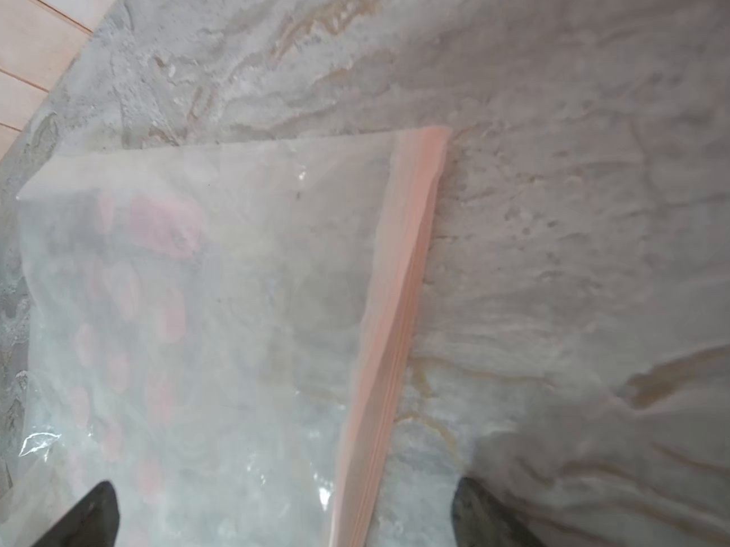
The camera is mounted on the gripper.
- Measure the straight-line distance from the empty zipper bag at (x=208, y=335) to the spot at (x=150, y=308).
(1) 9.0 centimeters
(2) 2.5 centimeters
(3) 4.7 centimeters
- (3)
- please estimate depth for the spot at (x=150, y=308)
(1) 119.3 centimeters
(2) 32.9 centimeters
(3) 17.3 centimeters
(4) 62.7 centimeters
- (3)
- What's the depth to the empty zipper bag at (x=208, y=335)?
(1) 29.1 centimeters
(2) 55.7 centimeters
(3) 15.2 centimeters
- (3)
- Where along the depth axis is the spot at (x=284, y=374), counting from the camera?
(1) 27.2 centimeters
(2) 3.2 centimeters
(3) 6.5 centimeters
(4) 13.3 centimeters
- (4)
- For this image, determine the depth of the spot at (x=651, y=265).
(1) 5.5 centimeters
(2) 9.2 centimeters
- (2)
